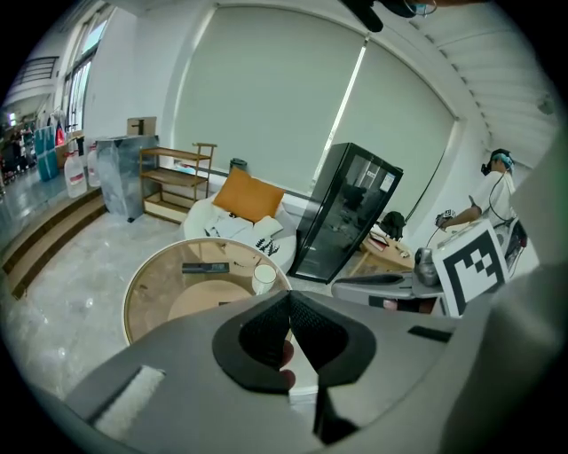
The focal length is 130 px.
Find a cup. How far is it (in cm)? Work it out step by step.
Location: (263, 278)
Opposite edges: (252, 279), (274, 279)
Size in the image = 274 - 252 = 22 px
Real size ~ 6.9 cm
Depth = focal length * real size / size in the image = 130 * 6.9 / 22 = 40.8 cm
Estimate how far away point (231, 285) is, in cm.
64.4
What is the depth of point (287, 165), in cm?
134.5
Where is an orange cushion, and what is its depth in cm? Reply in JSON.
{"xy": [248, 197], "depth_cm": 108.6}
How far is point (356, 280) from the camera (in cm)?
16.1
